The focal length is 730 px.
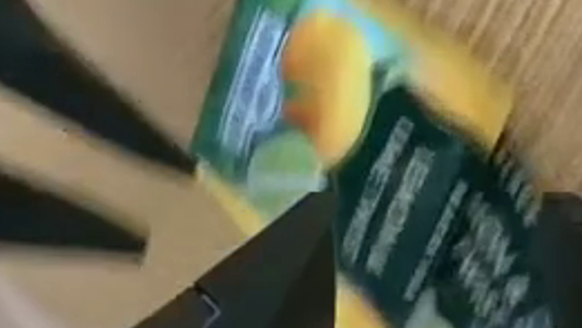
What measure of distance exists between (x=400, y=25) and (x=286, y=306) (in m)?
0.079

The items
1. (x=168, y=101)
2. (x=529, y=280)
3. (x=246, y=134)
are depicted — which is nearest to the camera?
(x=529, y=280)

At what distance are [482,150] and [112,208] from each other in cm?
13.7

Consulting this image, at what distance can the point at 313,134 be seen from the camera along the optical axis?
0.148 m

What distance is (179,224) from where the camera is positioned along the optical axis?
0.207m

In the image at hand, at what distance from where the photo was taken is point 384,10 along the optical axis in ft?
0.462

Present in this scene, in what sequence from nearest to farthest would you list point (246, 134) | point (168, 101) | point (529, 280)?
point (529, 280), point (246, 134), point (168, 101)

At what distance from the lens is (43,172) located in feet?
0.839

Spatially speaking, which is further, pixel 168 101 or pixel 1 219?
pixel 168 101

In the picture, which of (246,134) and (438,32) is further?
(246,134)

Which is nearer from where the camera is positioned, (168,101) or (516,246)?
(516,246)

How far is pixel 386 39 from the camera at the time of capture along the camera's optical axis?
13.5 cm

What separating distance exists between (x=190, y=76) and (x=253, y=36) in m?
0.037

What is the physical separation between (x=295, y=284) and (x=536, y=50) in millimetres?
70

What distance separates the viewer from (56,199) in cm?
15.1

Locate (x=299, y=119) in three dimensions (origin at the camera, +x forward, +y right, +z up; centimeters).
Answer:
(15.0, 0.2, 0.9)

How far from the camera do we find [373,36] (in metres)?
0.137

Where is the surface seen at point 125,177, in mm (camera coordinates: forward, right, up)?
(222, -47, -3)

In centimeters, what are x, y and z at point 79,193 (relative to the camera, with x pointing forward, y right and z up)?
(24.1, -6.6, -0.9)

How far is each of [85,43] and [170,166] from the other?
3.78 inches

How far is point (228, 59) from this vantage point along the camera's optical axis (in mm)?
169

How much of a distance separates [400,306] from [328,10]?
5.9cm

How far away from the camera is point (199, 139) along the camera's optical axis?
0.184m
